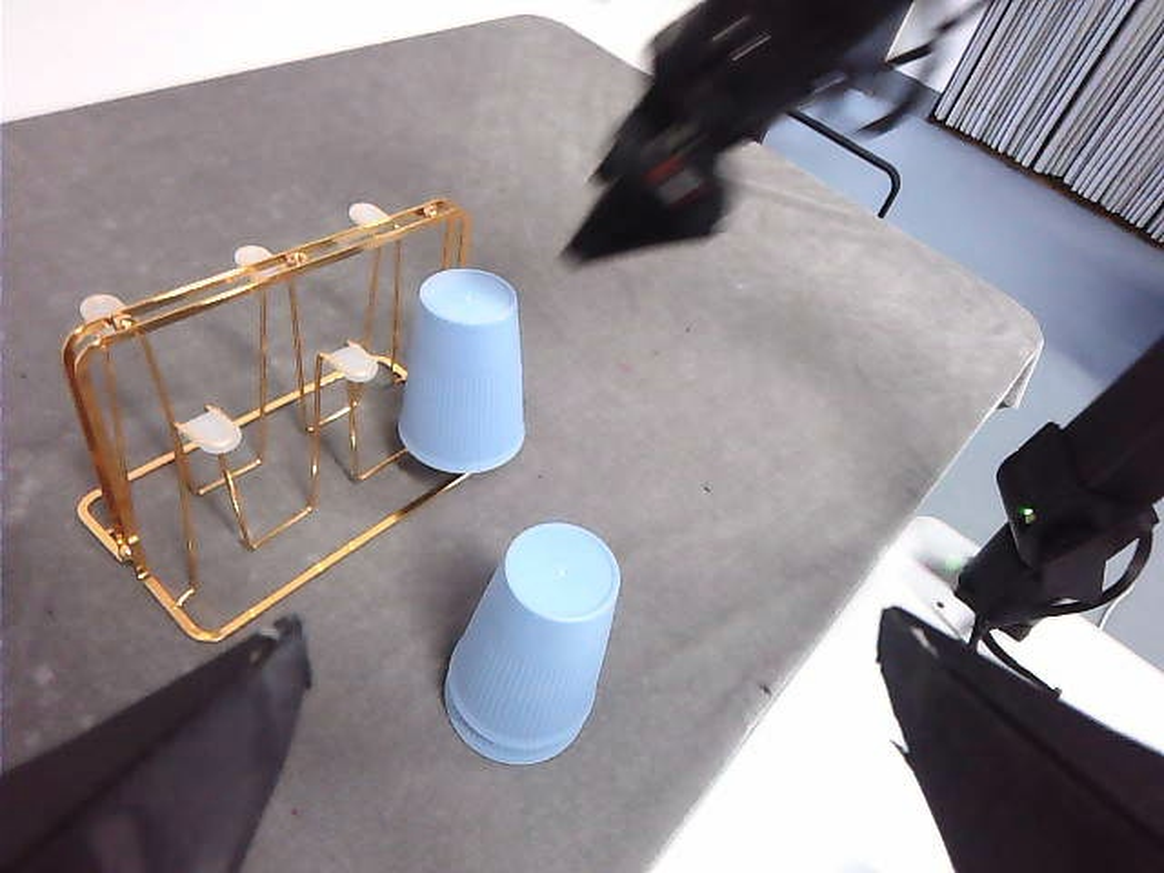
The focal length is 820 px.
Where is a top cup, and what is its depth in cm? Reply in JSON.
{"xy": [462, 417], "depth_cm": 51.3}
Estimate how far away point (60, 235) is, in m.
0.649
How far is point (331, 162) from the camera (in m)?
0.804
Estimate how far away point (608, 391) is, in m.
0.685
